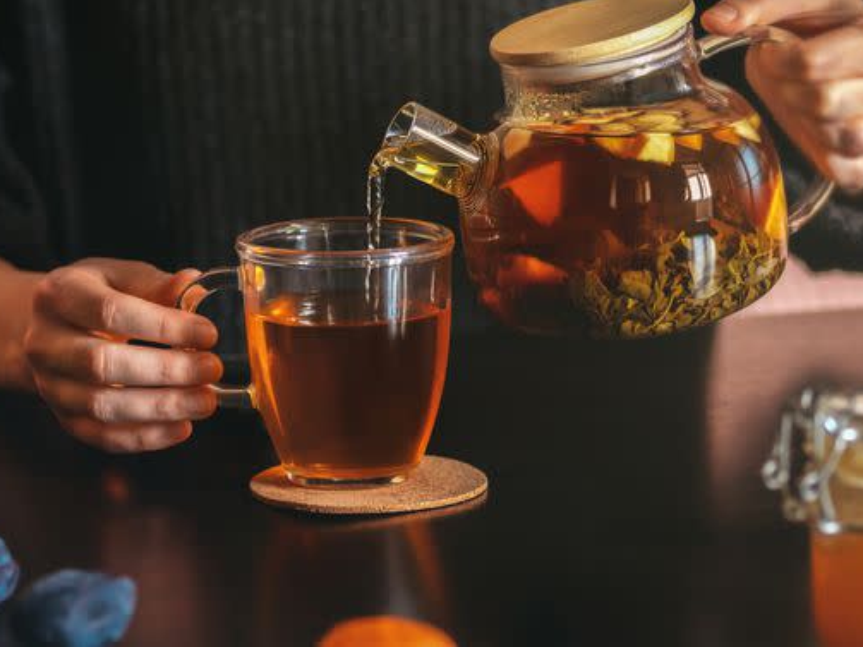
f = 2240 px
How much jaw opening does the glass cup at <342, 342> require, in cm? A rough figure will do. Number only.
10
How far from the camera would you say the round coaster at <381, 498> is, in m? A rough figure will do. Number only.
0.90
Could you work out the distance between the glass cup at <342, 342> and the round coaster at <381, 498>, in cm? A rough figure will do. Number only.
6
